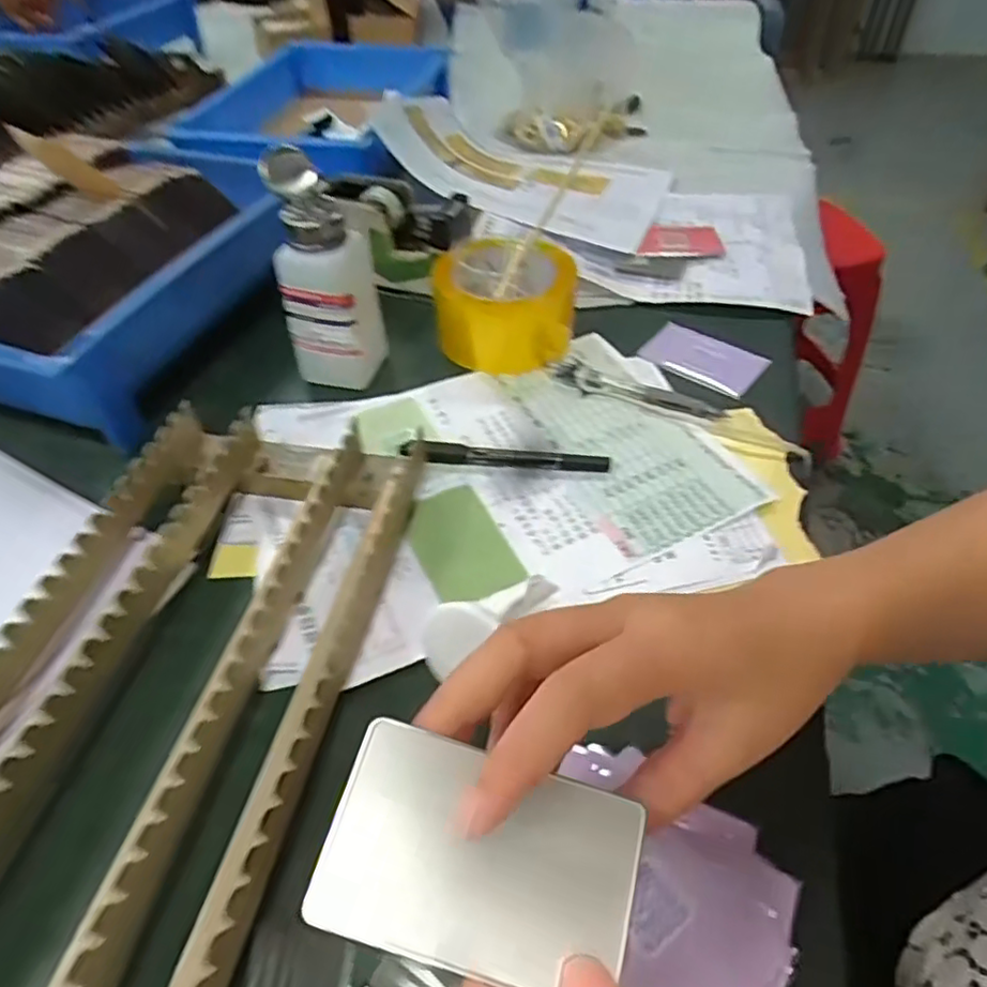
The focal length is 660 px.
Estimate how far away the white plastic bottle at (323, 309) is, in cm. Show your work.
Endpoints: (317, 208), (351, 389)
Real size: about 13.0 cm
Apparent size = sqrt((351 - 317)^2 + (389 - 208)^2) = 184 px
Depth = focal length * real size / apparent size = 660 * 13.0 / 184 = 46.6 cm
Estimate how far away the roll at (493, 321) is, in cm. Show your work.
Endpoints: (433, 298), (575, 298)
Real size: about 11.2 cm
Apparent size = 575 - 433 = 142 px
Depth = focal length * real size / apparent size = 660 * 11.2 / 142 = 52.1 cm
